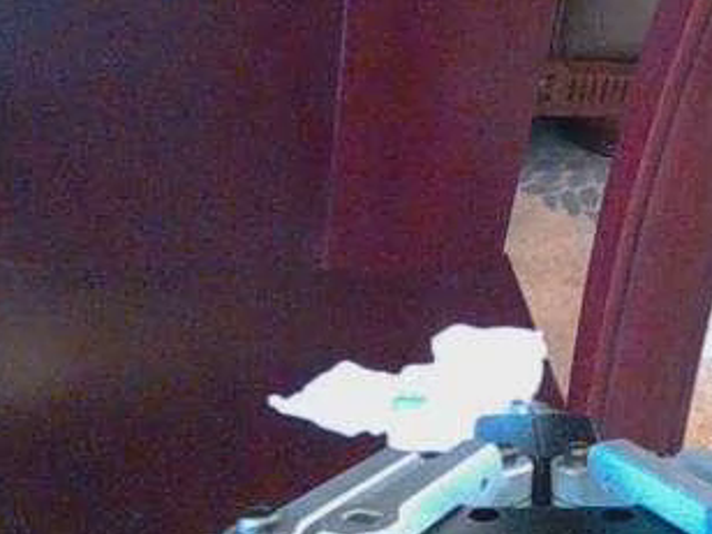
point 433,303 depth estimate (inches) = 34.1
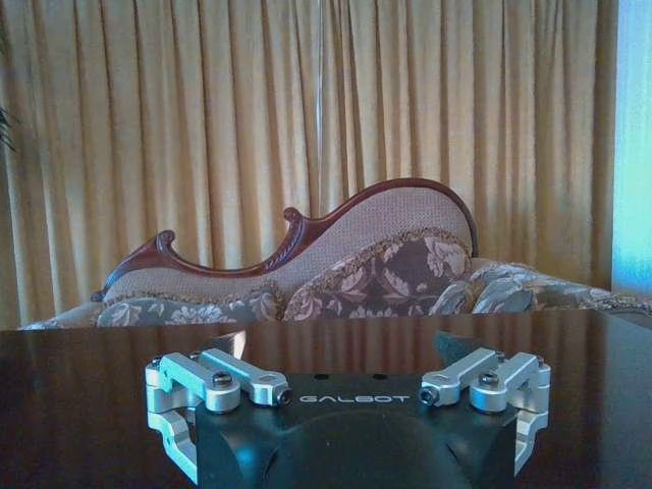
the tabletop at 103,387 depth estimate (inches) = 15.4
